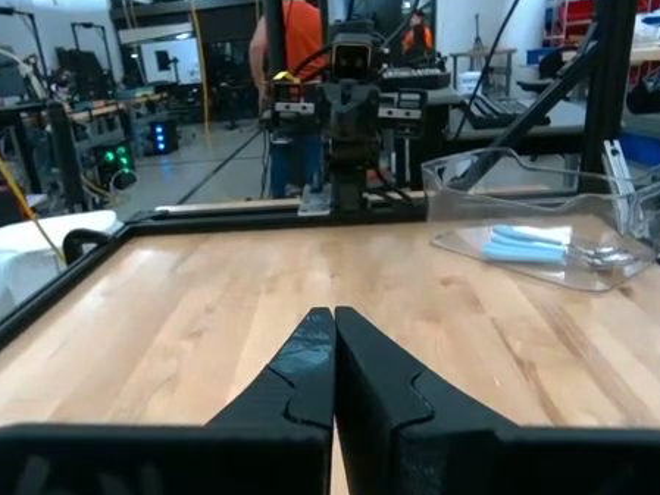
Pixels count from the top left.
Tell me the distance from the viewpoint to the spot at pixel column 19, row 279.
157.9 cm
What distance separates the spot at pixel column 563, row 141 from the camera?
107.3 cm
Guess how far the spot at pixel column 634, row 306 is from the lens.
48.2 cm
